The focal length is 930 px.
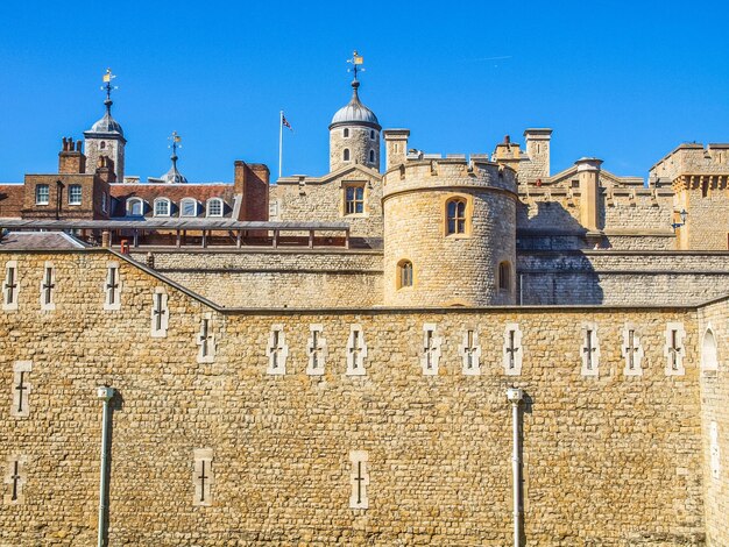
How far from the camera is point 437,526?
72.0 ft

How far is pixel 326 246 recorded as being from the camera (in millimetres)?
37031

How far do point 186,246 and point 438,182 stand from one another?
33.6 ft

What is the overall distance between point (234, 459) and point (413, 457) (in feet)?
14.2

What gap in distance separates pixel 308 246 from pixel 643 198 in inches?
574

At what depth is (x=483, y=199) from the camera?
3084 centimetres

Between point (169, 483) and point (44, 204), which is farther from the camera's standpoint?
point (44, 204)

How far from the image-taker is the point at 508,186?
31.6m

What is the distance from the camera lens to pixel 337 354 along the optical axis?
74.0 ft

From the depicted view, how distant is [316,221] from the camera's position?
133 ft

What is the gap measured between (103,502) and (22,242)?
792cm

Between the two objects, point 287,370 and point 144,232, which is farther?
point 144,232

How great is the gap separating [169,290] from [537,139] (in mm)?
27428

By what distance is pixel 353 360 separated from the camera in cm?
2253

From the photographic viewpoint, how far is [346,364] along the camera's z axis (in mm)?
22516

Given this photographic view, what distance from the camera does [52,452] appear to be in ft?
74.9

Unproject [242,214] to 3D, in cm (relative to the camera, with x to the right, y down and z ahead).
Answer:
(-565, -273, 4331)

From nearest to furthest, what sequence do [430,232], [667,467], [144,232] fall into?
[667,467] → [430,232] → [144,232]

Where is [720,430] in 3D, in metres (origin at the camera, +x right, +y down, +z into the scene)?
(7.77, 3.42, 20.39)

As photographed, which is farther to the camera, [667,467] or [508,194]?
[508,194]

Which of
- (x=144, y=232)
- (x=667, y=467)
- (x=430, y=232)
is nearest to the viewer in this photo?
(x=667, y=467)

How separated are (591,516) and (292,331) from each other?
826 centimetres

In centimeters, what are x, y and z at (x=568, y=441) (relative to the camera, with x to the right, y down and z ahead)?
(480, 395, 2191)
